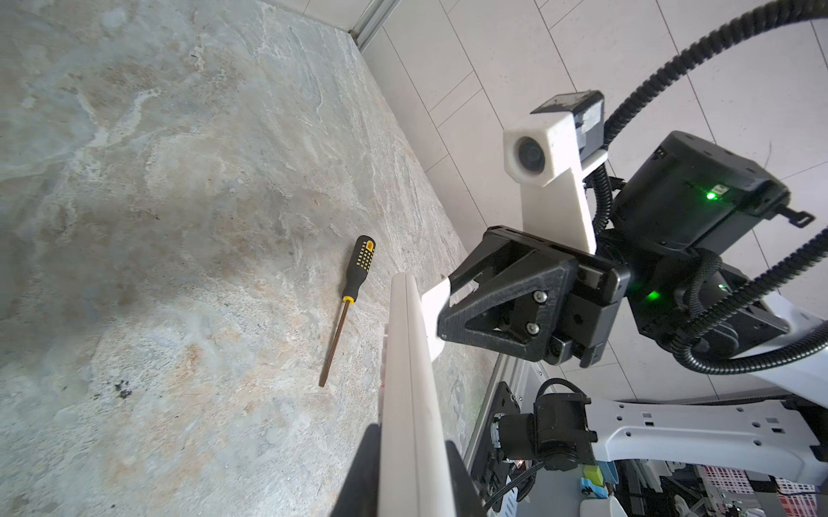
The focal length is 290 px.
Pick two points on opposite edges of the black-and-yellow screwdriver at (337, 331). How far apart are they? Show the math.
Actual size ≈ 18.4 cm
Edge pixels: (320, 386), (368, 236)
Size in the image = √((368 − 320)² + (386 − 236)²) = 157 px
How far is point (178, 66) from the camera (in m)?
0.311
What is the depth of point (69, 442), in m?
0.174
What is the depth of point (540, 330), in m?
0.183
